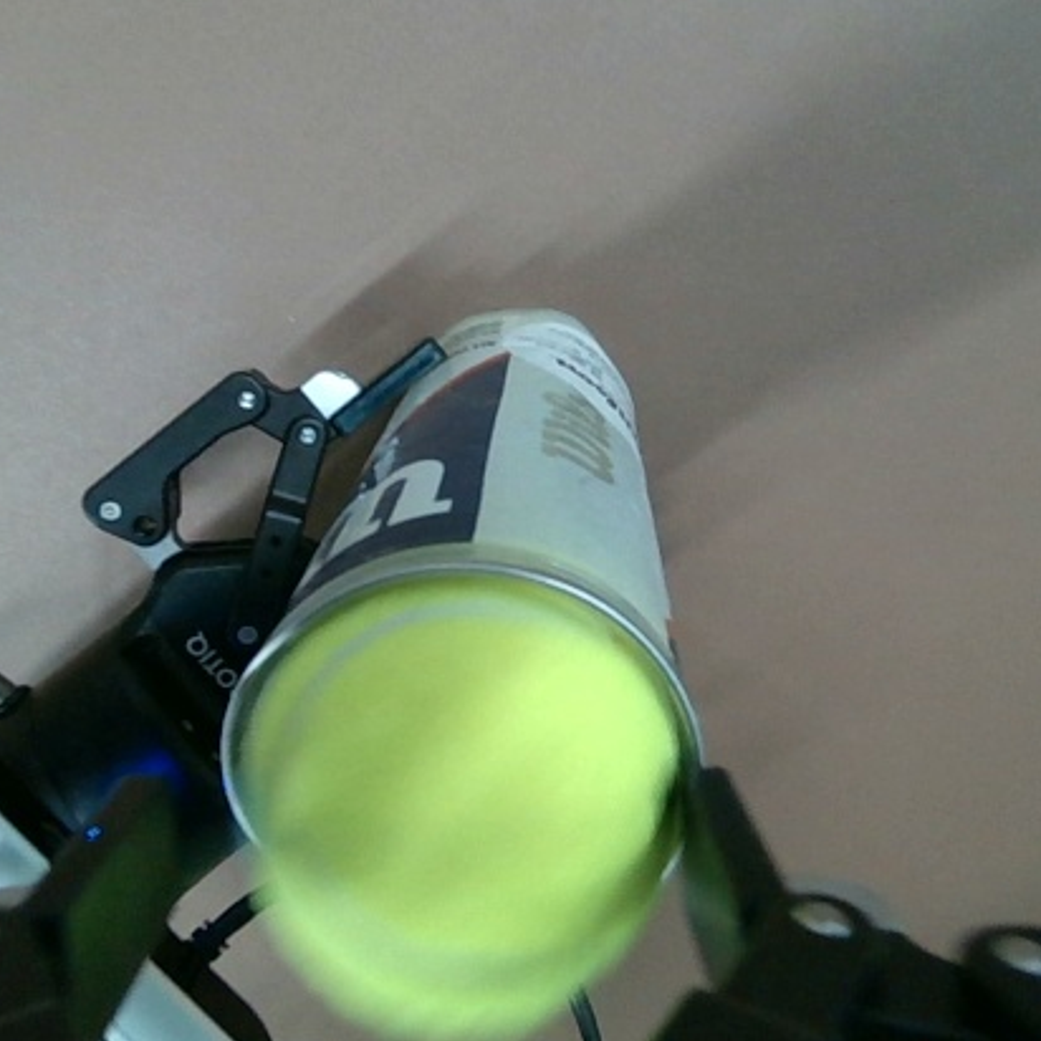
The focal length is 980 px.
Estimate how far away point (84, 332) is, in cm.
34.9
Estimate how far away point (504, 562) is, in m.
0.138
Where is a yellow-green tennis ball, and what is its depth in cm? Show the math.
Position in the image: (461, 764)
Edges: (246, 808), (673, 808)
Span in the image = 673 − 246 = 427 px
Physical span ≈ 6.3 cm
Distance from the camera = focal length × physical span / span in the image = 980 × 6.3 / 427 = 14.5 cm
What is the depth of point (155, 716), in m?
0.263
